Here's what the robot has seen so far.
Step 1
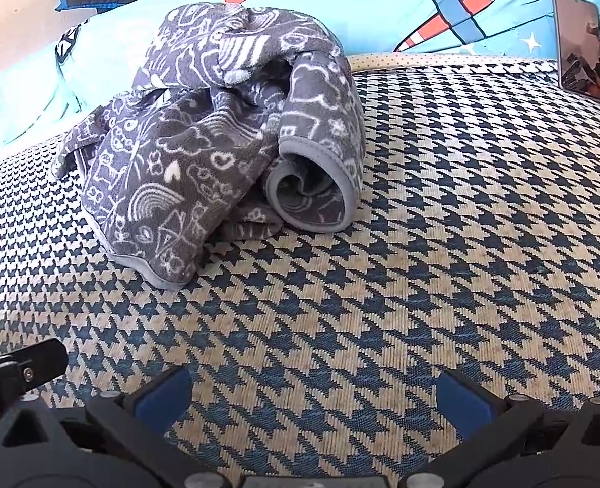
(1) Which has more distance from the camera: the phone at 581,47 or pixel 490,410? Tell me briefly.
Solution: It would be the phone at 581,47.
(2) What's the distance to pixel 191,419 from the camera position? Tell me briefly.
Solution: I'd say 17.3 centimeters.
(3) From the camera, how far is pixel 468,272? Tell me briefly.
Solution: Roughly 20.2 centimeters from the viewpoint.
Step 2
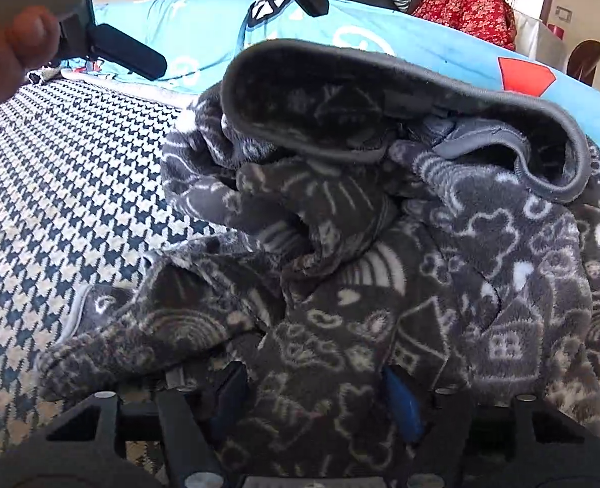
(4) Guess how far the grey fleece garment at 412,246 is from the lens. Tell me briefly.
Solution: About 16.1 centimeters.
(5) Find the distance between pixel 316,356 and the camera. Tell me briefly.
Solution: I'd say 12.6 centimeters.
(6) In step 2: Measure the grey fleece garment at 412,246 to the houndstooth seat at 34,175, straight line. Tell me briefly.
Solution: Roughly 40.7 centimeters in a straight line.
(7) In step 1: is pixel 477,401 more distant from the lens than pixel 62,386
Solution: No
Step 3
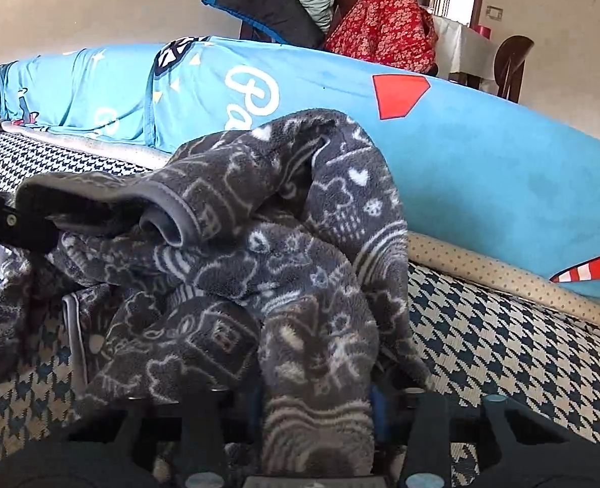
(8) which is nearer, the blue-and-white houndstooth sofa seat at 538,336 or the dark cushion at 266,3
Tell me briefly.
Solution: Looks like the blue-and-white houndstooth sofa seat.
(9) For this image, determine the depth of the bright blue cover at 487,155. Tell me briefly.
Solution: It's roughly 33.2 centimeters from the lens.
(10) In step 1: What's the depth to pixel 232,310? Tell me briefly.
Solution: The camera is 21.8 centimeters from pixel 232,310.
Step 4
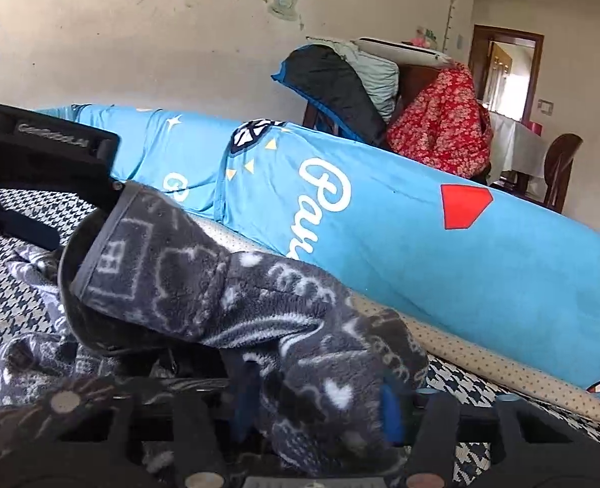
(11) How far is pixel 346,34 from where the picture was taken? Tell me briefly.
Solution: Maybe 192.2 centimeters.
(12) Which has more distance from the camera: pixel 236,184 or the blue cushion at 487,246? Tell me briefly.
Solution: Pixel 236,184, by depth.
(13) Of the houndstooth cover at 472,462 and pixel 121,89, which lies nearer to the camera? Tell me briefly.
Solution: I'd say the houndstooth cover at 472,462.
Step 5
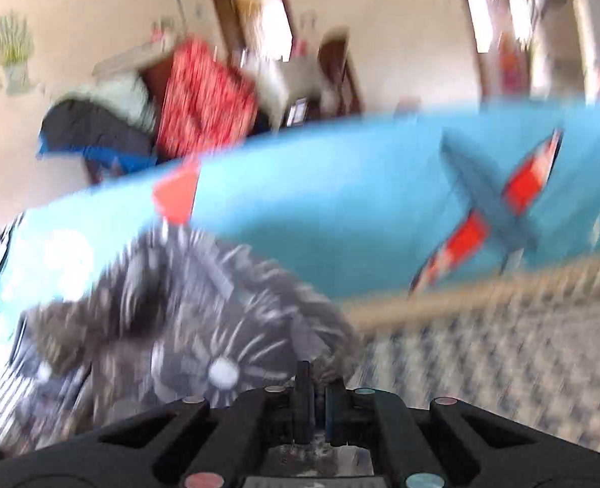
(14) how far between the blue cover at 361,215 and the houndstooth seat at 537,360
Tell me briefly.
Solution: Roughly 19.6 centimeters in a straight line.
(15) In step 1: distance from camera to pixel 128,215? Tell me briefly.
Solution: Looks like 24.4 centimeters.
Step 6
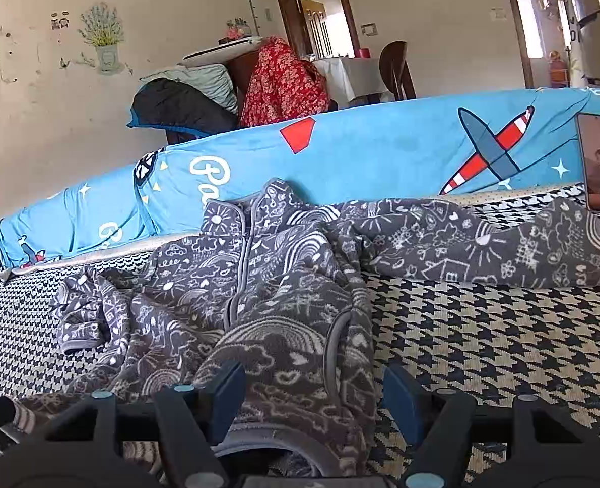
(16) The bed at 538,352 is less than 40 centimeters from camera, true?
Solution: Yes
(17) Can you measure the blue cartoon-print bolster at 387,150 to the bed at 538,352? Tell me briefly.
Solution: Roughly 40.2 centimeters.
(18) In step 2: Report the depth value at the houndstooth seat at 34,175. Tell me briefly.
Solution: Looks like 34.6 centimeters.
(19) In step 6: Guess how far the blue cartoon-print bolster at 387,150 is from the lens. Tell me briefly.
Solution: Roughly 56.4 centimeters from the viewpoint.
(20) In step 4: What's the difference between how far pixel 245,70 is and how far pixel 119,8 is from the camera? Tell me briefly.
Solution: Around 48.2 centimeters deeper.
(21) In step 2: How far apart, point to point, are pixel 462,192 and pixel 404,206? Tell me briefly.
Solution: Around 3.2 centimeters, point to point.
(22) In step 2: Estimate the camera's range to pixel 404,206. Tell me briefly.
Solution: It's roughly 17.8 centimeters from the lens.
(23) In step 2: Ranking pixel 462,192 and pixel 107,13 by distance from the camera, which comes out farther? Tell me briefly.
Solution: Pixel 107,13, by depth.
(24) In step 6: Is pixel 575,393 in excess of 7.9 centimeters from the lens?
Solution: Yes
